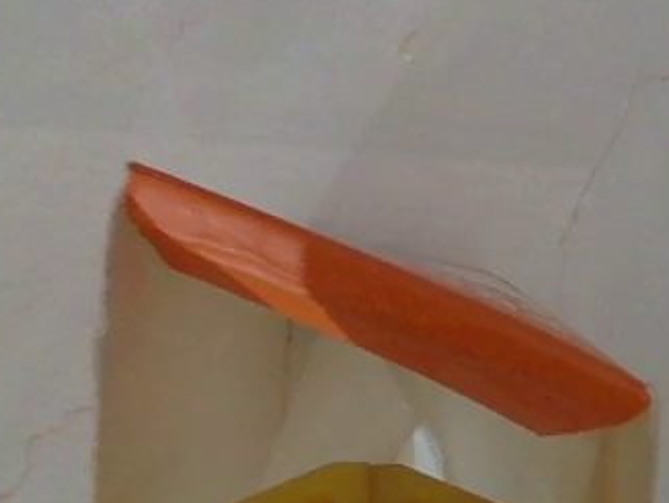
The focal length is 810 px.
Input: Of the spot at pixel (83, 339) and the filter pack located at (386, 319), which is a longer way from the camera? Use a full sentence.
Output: Ranking the spot at pixel (83, 339) and the filter pack located at (386, 319) by depth, the farther comes out as the spot at pixel (83, 339).
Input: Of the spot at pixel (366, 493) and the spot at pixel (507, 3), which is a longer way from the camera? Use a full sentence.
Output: Ranking the spot at pixel (366, 493) and the spot at pixel (507, 3) by depth, the farther comes out as the spot at pixel (507, 3).
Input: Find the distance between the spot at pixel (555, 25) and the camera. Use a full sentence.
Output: The spot at pixel (555, 25) appears at a camera distance of 210 mm.
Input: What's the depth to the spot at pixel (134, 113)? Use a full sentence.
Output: The scene depth at the spot at pixel (134, 113) is 200 mm.
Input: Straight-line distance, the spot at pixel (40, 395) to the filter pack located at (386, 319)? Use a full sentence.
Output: The distance separating the spot at pixel (40, 395) and the filter pack located at (386, 319) is roughly 148 mm.
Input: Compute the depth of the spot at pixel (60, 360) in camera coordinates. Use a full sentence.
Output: From the lens, the spot at pixel (60, 360) is about 197 mm away.
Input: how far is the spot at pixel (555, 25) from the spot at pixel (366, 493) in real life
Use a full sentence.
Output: Going straight from the spot at pixel (366, 493) to the spot at pixel (555, 25) covers 162 mm.
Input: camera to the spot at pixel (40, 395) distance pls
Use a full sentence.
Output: Looking through the camera, the spot at pixel (40, 395) is about 197 mm away.
